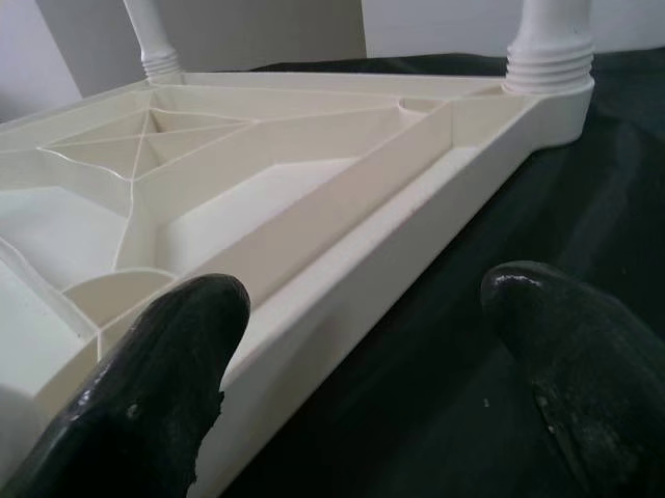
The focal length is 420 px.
**How much distance separates the camera from the surface at x=365, y=377? A rough figure will do.**
The depth is 137 mm.

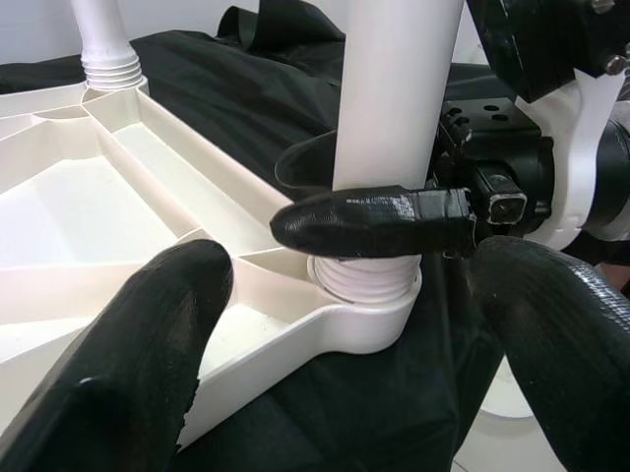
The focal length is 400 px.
**How much distance separates the camera from the surface at x=400, y=410? A rough figure will do.**
The depth is 165 mm.

